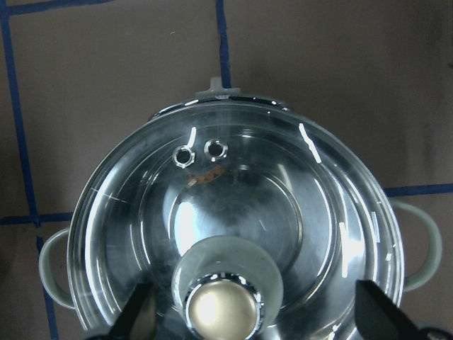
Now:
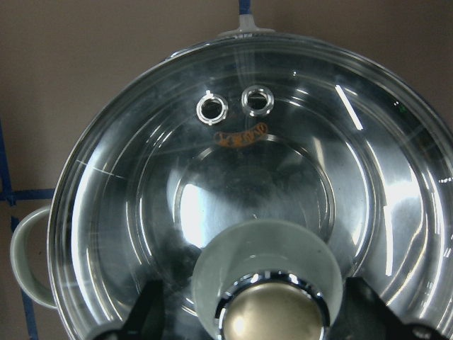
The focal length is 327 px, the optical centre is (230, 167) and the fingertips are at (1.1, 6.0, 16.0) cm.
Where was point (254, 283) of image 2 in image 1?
[212, 280]
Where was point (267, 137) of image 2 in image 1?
[241, 167]
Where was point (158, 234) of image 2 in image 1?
[156, 247]
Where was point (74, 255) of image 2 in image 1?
[87, 266]
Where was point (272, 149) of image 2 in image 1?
[247, 178]
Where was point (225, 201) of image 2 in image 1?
[210, 220]
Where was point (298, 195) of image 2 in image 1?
[271, 215]
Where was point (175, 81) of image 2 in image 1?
[160, 133]
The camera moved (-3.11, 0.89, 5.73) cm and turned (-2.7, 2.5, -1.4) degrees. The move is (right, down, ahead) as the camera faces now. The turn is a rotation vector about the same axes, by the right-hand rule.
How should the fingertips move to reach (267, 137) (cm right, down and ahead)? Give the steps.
In image 1: (241, 167)
Lens distortion: small
Without the rotation = (241, 167) rotated by (2.7, -2.5, 1.4) degrees = (227, 152)
Parallax in x = 227 - 267 = -40 px
Pixels from centre = 227 - 230 = -3 px
Depth = (focal length * move right - pixels from centre * move ahead) / parallax = (327 * (-3.11) - (-3) * 5.73) / (-40) = (-1016.97 - (-17.19)) / (-40) = -999.78 / (-40) = 25.0 cm
Right of the camera = (x - centre x) * depth / focal length = (267 - 230) * 25.0 / 327 = 2.8 cm
Down from the camera = (y - centre y) * depth / focal length = (137 - 167) * 25.0 / 327 = -2.3 cm
Offset = (right, down, depth) - fingertips = (2.8, -2.3, 25.0) - (1.1, 6.0, 16.0) = (1.7, -8.3, 9.0) cm
Would closing now pinch that exact spot? no
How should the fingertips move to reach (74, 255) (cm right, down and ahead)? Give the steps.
In image 1: (87, 266)
Lens distortion: small
Without the rotation = (87, 266) rotated by (2.7, -2.5, 1.4) degrees = (69, 248)
Parallax in y = 248 - 255 = -7 px, too small to triangulate
Depth by eye ≈ 19.1 cm
Right of the camera = (x - centre x) * depth / focal length = (74 - 230) * 19.1 / 327 = -9.1 cm
Down from the camera = (y - centre y) * depth / focal length = (255 - 167) * 19.1 / 327 = 5.1 cm
Offset = (right, down, depth) - fingertips = (-9.1, 5.1, 19.1) - (1.1, 6.0, 16.0) = (-10.2, -0.9, 3.1) cm
Would closing now pinch that exact spot? no
